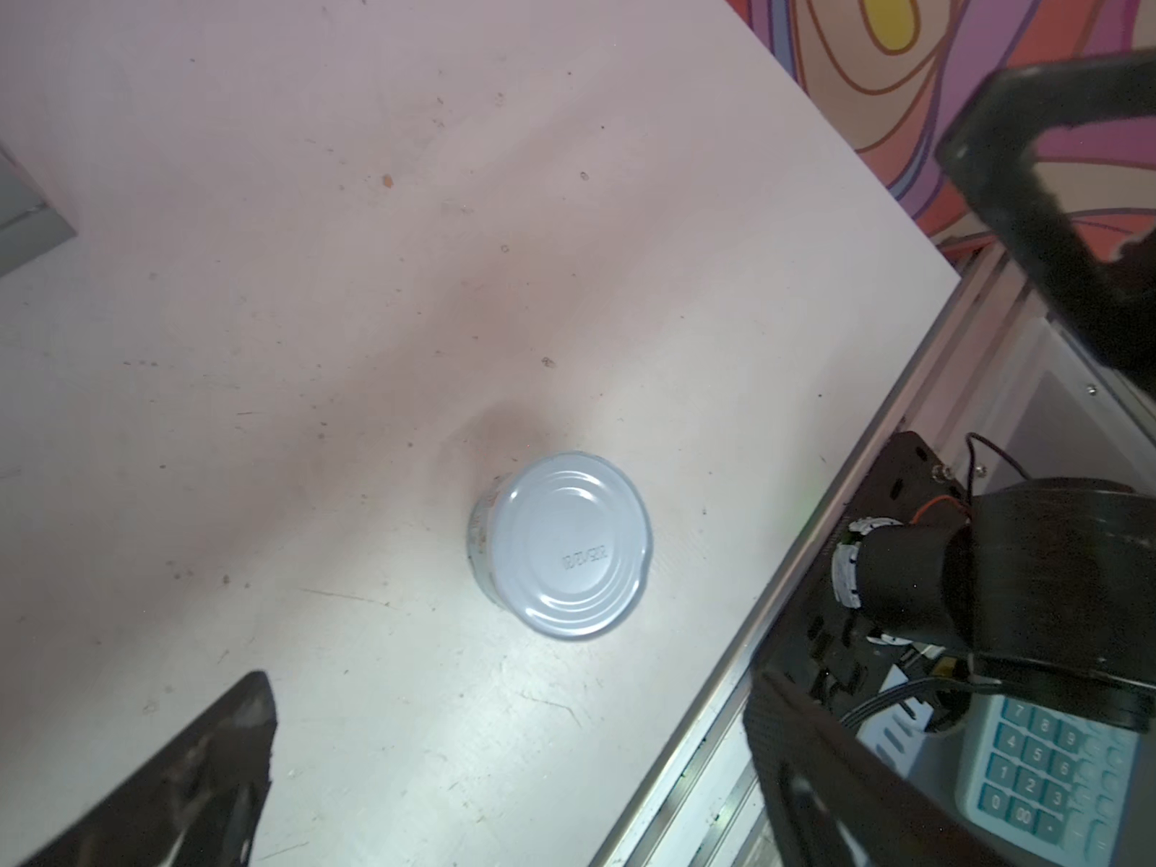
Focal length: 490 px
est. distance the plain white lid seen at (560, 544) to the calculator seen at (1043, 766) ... 0.343 metres
